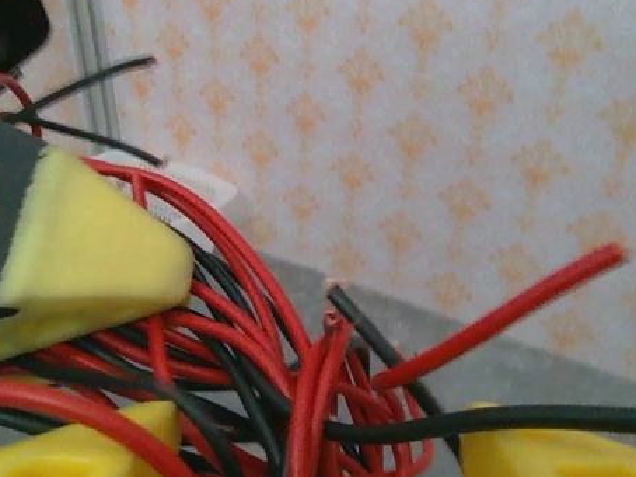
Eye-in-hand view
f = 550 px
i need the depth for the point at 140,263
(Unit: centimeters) 11.5 cm
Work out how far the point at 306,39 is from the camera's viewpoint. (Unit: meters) 0.640 m
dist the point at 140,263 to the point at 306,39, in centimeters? 57.7 cm
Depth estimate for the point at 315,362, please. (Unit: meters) 0.106 m
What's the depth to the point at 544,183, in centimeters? 57.0 cm
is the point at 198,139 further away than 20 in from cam yep
